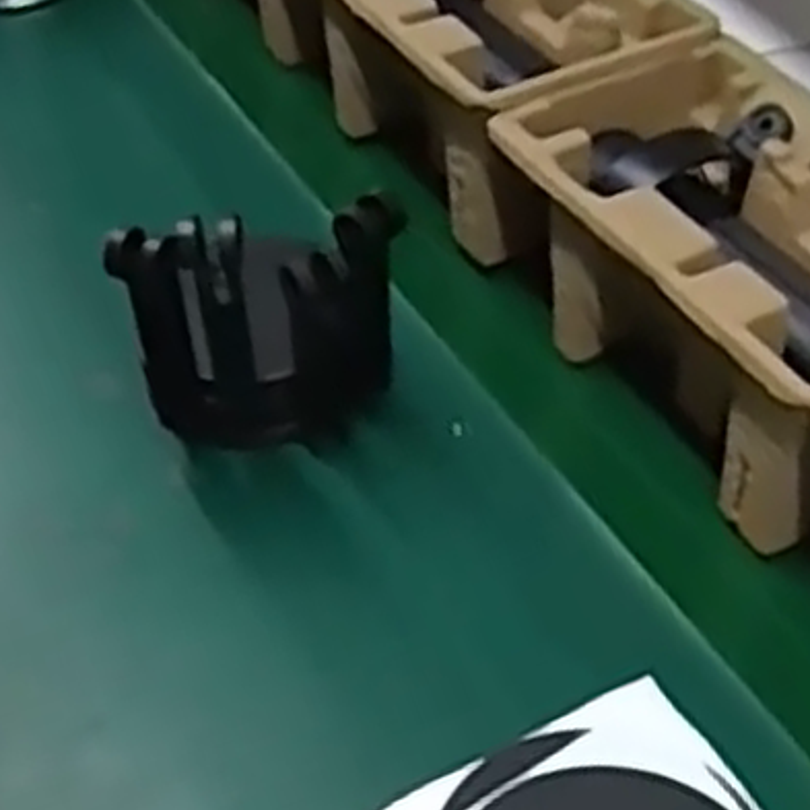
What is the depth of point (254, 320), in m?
0.61
